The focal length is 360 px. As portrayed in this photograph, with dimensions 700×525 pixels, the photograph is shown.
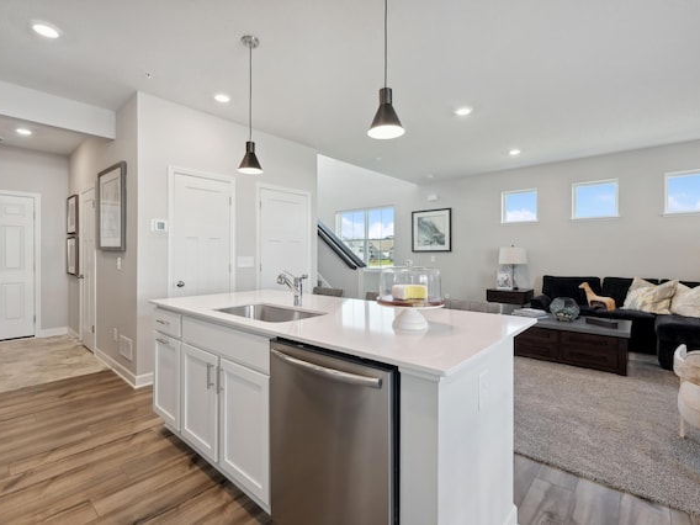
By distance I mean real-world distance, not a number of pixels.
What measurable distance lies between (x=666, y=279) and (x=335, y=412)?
5783mm

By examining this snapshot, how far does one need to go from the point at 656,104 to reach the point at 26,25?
17.7ft

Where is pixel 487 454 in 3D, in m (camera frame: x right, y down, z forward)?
(0.54, 0.75, 1.41)

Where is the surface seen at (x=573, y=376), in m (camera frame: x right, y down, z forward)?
(2.23, 1.14, 3.60)

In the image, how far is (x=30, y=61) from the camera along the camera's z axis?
275cm

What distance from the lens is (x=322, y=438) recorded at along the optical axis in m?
1.34

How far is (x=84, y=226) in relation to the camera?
450 centimetres

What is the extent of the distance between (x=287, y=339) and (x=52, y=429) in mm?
2238

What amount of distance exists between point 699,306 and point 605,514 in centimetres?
373

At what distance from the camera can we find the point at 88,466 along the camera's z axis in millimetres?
2059

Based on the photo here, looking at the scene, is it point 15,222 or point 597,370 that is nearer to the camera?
point 597,370

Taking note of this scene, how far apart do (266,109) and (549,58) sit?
2572 mm

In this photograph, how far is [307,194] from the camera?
16.1 feet

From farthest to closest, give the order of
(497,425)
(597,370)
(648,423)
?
(597,370) → (648,423) → (497,425)

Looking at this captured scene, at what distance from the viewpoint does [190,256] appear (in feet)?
12.1

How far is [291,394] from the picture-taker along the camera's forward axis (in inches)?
57.4

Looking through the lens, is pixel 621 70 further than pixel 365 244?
No

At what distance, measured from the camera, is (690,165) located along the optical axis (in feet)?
16.1

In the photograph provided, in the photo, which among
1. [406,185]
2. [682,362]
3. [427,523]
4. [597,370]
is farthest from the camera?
[406,185]

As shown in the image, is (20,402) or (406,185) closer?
(20,402)

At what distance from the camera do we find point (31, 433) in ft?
7.94

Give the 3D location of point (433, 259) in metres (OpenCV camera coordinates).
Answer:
(1.71, -0.07, 7.41)

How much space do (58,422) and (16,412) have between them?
1.55ft
